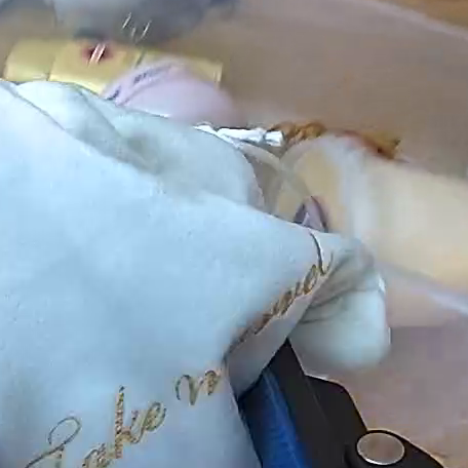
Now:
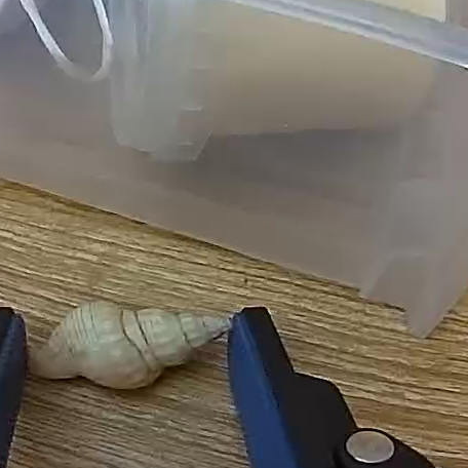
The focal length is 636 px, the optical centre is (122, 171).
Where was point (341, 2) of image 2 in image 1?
[457, 293]
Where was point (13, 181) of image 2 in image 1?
hidden
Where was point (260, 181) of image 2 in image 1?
[375, 373]
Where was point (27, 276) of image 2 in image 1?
hidden
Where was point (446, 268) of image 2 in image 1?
out of view
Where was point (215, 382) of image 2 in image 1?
out of view
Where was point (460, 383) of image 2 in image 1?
out of view
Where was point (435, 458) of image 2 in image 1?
out of view
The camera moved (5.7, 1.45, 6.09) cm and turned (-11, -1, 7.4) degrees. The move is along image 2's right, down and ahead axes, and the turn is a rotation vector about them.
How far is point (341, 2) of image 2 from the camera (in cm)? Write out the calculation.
Same point in image 1: (457, 293)
Lens distortion: too large to triangulate
Estimated depth ≈ 7.7 cm
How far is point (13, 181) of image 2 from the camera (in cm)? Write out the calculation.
Same point in image 1: hidden, so can't triangulate
Estimated depth ≈ 15.6 cm
